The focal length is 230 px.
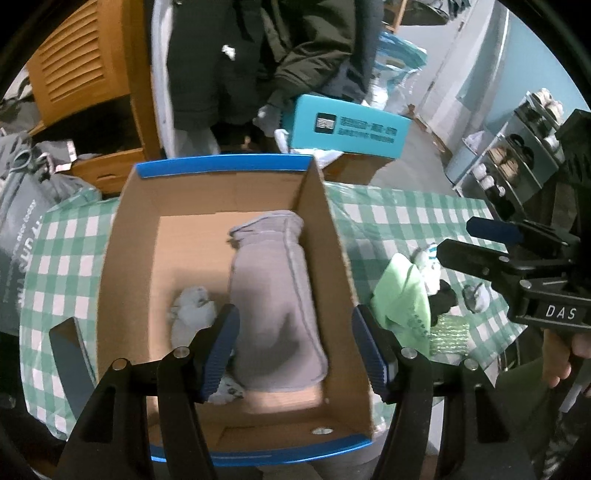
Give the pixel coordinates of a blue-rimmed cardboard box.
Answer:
(137, 259)

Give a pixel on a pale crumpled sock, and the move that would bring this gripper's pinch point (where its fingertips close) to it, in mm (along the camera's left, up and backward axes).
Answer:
(192,314), offset (106, -34, -84)

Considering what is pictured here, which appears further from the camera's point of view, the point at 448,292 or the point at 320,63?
the point at 320,63

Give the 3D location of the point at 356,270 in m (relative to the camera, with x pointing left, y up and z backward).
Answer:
(-0.091, -0.032, -0.320)

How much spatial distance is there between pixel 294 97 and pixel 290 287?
1.364 ft

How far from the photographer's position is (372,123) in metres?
0.498

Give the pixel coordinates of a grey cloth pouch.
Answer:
(273, 295)

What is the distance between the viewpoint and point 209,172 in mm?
250

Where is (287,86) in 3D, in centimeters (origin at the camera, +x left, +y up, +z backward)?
(1.3, 35.3, -40.0)

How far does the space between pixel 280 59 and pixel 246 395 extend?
2.176 feet

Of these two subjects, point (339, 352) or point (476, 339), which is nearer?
point (339, 352)

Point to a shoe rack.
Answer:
(517, 163)

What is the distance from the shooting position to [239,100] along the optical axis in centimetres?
44.2

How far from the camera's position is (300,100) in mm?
425

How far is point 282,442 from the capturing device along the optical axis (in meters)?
0.151

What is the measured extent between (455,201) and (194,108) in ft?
2.185

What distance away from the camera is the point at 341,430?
6.44 inches

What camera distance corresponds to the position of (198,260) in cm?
28.9

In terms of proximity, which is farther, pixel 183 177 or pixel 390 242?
pixel 390 242

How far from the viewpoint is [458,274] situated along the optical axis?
38.2cm

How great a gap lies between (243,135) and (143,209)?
679mm
